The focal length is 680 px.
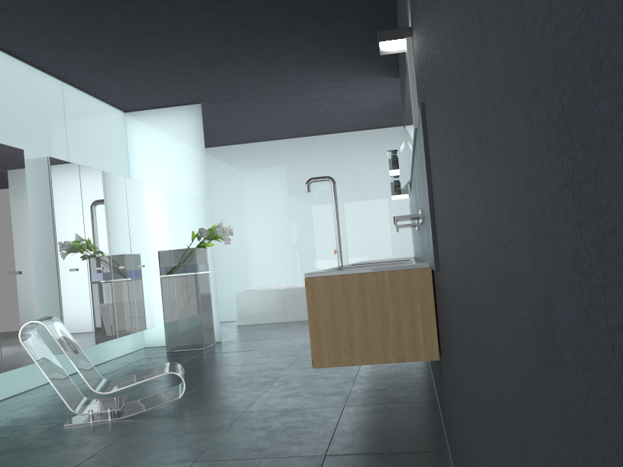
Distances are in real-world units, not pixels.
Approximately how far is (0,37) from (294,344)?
17.2 ft

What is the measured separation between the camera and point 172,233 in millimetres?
10754

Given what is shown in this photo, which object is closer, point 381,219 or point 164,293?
point 164,293

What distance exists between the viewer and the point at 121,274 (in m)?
9.21

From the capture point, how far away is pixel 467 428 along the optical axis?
7.29ft

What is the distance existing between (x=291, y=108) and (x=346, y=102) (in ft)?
3.12

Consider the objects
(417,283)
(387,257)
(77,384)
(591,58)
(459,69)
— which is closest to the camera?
(591,58)

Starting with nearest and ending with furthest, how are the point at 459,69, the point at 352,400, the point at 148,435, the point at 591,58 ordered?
1. the point at 591,58
2. the point at 459,69
3. the point at 148,435
4. the point at 352,400

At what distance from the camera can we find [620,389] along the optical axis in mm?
514

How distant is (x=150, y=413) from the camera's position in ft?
18.5

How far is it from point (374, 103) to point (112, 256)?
5383mm

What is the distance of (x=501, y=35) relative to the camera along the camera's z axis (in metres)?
0.91

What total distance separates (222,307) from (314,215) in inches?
110

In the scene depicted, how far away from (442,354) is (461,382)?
1.38 m

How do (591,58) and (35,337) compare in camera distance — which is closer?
(591,58)

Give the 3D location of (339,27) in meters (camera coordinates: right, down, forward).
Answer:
(0.31, -2.36, 7.82)

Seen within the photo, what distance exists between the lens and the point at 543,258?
764mm

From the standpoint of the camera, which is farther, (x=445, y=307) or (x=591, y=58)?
(x=445, y=307)

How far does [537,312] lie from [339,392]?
203 inches

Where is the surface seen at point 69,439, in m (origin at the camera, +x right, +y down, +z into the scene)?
(-1.79, 1.52, 4.97)

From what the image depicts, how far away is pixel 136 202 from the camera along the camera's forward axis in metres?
10.0

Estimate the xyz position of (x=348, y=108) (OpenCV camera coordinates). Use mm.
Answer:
(664, -2218, 12077)

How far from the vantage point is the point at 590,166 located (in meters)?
0.55
